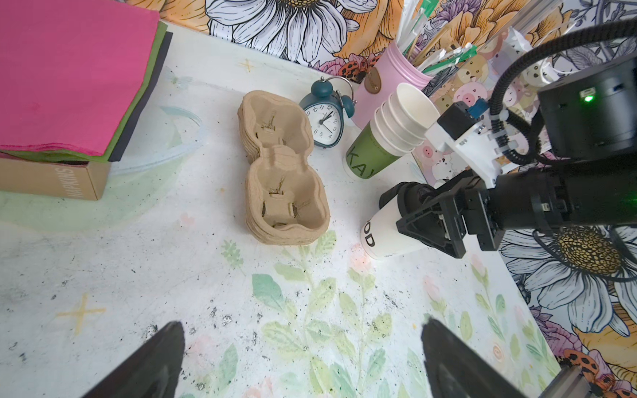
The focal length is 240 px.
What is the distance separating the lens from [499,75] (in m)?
0.482

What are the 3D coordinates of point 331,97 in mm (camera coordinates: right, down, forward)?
(20, -157, 406)

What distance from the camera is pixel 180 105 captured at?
34.9 cm

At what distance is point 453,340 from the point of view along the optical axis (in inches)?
3.29

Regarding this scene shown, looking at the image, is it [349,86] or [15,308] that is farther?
[349,86]

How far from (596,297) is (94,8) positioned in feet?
3.267

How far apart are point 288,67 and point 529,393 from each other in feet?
2.441

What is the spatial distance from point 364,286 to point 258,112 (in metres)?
0.291

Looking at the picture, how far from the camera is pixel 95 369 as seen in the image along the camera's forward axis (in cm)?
19.6

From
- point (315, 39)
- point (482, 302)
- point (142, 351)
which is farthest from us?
point (315, 39)

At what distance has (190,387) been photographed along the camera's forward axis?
0.223 metres

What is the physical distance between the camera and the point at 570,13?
0.595 m

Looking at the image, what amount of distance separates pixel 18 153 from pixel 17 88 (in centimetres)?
6.7

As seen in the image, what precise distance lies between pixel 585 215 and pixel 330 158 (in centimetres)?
33.0

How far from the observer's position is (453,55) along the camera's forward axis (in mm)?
423

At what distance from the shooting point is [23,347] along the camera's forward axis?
18.0 cm

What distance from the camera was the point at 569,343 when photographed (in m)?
0.609

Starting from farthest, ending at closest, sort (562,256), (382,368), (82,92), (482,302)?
(562,256)
(482,302)
(382,368)
(82,92)

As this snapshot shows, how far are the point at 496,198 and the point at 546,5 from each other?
667 millimetres

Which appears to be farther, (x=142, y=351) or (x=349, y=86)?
(x=349, y=86)

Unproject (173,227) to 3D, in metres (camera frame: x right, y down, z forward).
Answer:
(-0.167, 0.030, 0.273)

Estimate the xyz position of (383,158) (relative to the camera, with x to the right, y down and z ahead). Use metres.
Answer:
(0.105, -0.064, 0.413)
